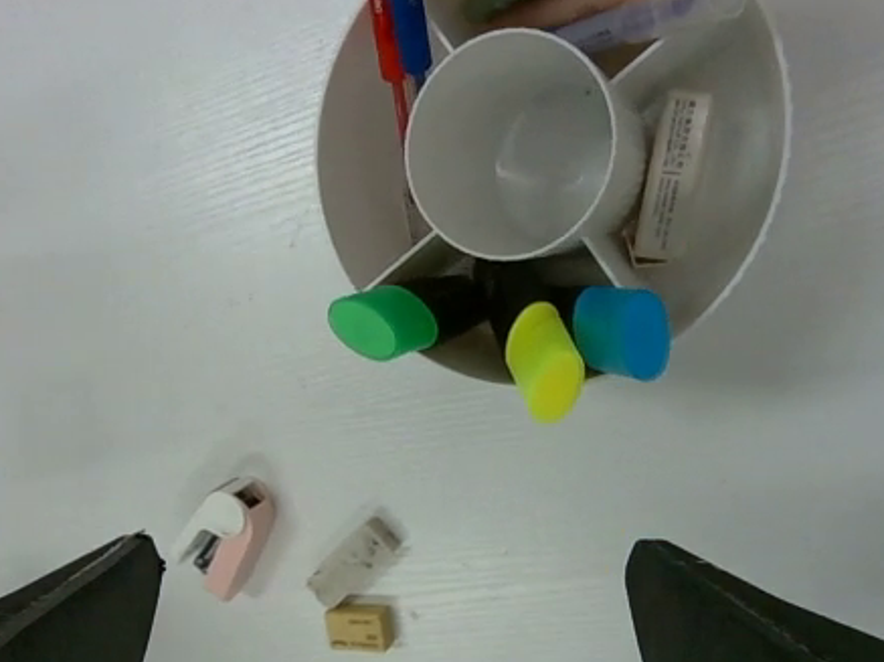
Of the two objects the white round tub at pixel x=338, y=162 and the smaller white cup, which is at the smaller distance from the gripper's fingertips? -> the white round tub
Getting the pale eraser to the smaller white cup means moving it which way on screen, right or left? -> right
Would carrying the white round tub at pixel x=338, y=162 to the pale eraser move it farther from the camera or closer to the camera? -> farther
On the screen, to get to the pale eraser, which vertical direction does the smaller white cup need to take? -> down
